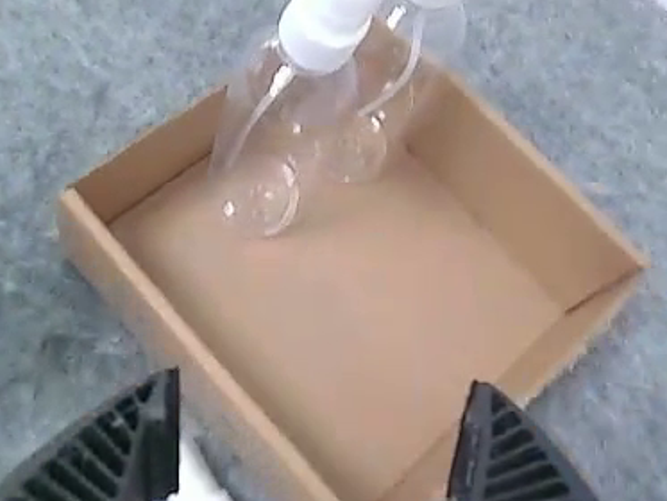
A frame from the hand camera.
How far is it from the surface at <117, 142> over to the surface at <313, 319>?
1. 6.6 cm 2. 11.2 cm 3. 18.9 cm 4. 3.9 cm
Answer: 2. 11.2 cm
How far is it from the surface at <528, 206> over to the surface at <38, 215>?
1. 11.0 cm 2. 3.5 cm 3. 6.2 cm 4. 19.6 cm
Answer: 4. 19.6 cm
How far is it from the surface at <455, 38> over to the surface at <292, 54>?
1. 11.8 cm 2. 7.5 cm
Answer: 2. 7.5 cm
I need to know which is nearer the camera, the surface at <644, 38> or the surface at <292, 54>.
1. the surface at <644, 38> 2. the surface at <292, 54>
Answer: 2. the surface at <292, 54>
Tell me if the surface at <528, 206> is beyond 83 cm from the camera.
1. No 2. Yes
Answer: 1. No
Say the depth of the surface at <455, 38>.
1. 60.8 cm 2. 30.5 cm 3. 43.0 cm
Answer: 2. 30.5 cm
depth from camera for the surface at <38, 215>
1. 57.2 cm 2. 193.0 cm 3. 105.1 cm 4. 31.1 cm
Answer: 4. 31.1 cm
